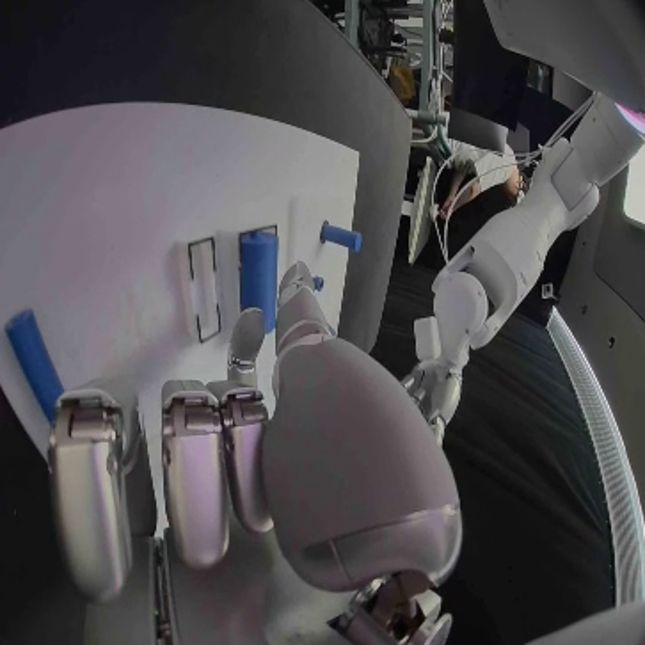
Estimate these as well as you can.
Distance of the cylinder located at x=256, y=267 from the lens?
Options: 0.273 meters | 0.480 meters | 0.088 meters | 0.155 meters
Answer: 0.155 meters
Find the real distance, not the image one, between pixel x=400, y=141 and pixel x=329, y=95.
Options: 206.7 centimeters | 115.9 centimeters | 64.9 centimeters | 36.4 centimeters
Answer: 36.4 centimeters
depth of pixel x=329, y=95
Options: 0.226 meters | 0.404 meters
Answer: 0.226 meters
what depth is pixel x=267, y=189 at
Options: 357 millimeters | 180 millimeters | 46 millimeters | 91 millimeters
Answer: 180 millimeters
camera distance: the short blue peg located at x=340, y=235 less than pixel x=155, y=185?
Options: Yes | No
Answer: No
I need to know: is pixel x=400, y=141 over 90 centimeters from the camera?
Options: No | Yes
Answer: No
